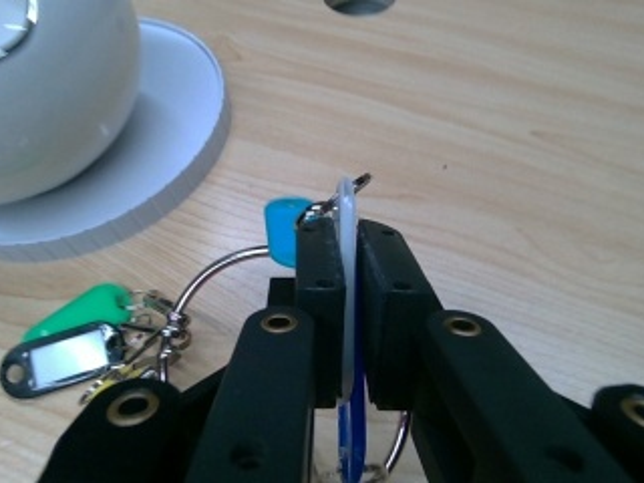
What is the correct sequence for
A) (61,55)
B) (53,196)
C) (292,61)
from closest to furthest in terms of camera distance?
(61,55), (53,196), (292,61)

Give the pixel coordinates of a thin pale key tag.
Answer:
(347, 292)

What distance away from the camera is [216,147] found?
0.222 meters

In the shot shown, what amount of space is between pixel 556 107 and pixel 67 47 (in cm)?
23.2

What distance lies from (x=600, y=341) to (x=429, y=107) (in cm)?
14.0

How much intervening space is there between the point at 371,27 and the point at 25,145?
0.706 ft

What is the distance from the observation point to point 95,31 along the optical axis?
0.153 meters

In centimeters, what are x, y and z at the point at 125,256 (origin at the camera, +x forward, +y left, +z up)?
(19.7, 9.0, -0.7)

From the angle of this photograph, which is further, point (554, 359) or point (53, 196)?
point (53, 196)

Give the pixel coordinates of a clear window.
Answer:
[67, 357]

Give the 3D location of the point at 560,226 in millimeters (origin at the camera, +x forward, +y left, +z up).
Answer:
(199, -107, 7)

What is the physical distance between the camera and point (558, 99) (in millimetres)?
242

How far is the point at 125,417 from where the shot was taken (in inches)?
2.16

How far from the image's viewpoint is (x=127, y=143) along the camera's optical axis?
0.703 ft

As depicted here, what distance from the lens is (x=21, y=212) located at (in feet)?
0.638

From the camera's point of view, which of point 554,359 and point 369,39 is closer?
point 554,359

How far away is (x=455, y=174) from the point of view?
0.216 metres

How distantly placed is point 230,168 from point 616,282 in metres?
0.182

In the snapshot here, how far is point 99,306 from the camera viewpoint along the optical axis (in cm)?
17.4
